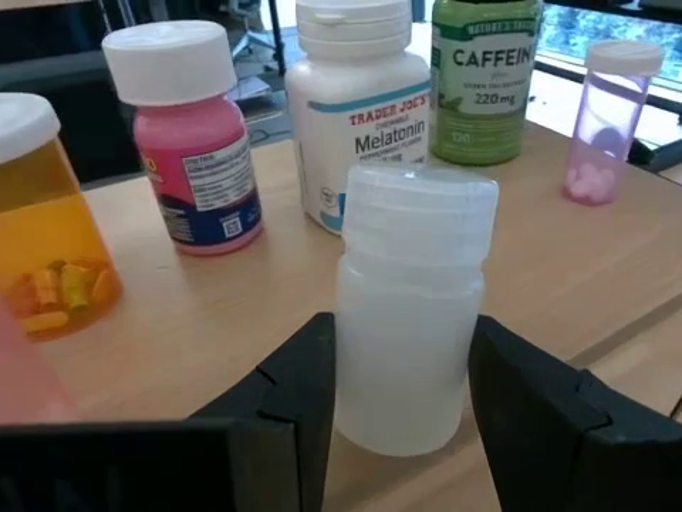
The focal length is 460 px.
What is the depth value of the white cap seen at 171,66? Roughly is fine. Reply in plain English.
Its depth is about 148 mm.

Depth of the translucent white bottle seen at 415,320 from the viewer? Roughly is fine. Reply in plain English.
The camera is 96 mm from the translucent white bottle seen at 415,320.

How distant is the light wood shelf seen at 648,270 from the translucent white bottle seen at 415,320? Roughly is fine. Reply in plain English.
approx 115 mm

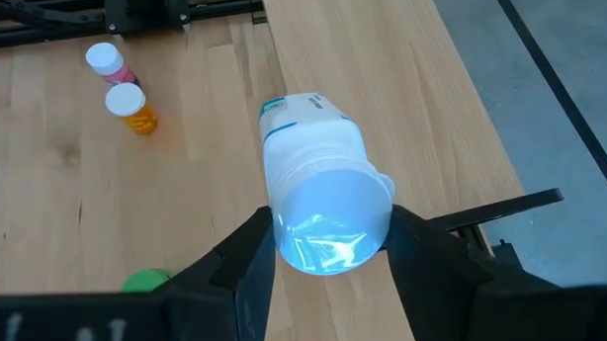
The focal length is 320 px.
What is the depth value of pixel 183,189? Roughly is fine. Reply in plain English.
Its depth is about 428 mm.

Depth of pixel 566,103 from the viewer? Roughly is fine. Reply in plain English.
The camera is 1360 mm from pixel 566,103.

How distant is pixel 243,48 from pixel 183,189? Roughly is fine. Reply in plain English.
approx 244 mm

